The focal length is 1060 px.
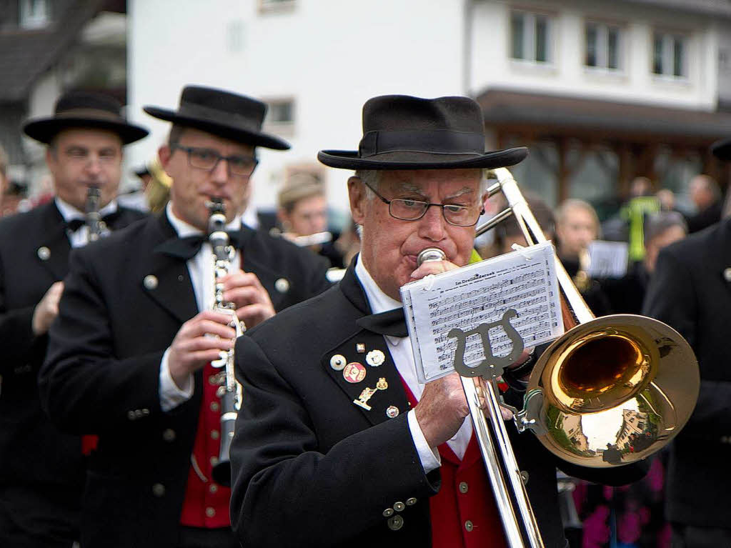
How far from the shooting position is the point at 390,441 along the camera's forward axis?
2.60 metres

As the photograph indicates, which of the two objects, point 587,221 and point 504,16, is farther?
point 504,16

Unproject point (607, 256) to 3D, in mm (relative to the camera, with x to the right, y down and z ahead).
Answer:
(1875, -133, 8188)

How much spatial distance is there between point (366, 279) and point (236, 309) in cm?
93

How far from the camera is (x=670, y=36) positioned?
2810cm

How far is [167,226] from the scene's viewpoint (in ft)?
14.4

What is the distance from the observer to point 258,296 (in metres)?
3.85

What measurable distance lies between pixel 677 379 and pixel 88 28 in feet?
108

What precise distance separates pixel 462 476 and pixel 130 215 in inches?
126

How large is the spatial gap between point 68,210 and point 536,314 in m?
3.40

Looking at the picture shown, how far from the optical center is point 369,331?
2.93 meters

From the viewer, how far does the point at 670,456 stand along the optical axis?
4.39 metres

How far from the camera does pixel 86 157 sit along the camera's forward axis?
5320 millimetres

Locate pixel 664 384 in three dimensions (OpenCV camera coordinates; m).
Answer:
(0.80, 0.29, 2.82)

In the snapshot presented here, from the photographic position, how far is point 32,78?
33309 millimetres

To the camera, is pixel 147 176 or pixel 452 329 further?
pixel 147 176

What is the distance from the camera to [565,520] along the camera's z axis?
18.5 ft

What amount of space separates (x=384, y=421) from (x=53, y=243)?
2.85 meters

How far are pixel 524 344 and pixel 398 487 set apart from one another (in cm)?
47

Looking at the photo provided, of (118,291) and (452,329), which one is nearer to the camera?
(452,329)

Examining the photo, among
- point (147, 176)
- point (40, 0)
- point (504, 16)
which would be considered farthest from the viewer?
point (40, 0)

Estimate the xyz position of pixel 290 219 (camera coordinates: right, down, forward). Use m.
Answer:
(-0.62, -0.45, 8.70)

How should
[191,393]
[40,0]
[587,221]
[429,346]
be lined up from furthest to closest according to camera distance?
[40,0] → [587,221] → [191,393] → [429,346]
